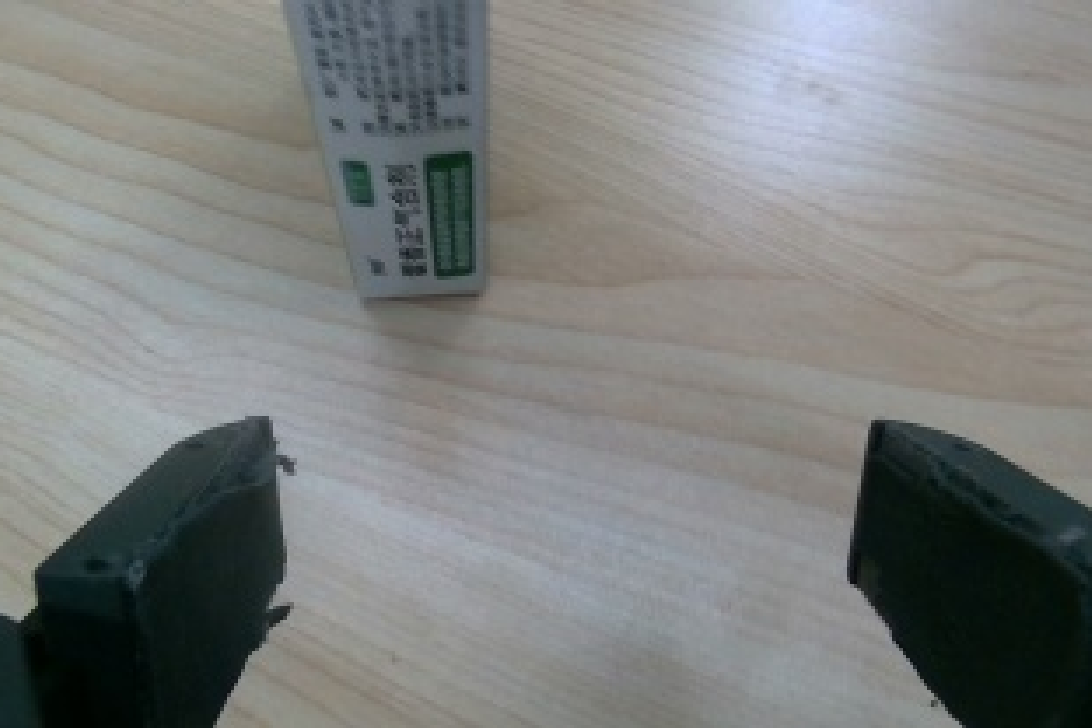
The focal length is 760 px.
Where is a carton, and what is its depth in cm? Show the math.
Position in the image: (397, 148)
Opposite edges: (323, 150), (484, 150)
Size in pixels = 484 − 323 = 161 px
Real size ≈ 2.6 cm
Distance = focal length × real size / size in pixels = 760 × 2.6 / 161 = 12.3 cm
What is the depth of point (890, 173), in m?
0.188
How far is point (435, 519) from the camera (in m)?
0.146
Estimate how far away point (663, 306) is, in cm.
16.9
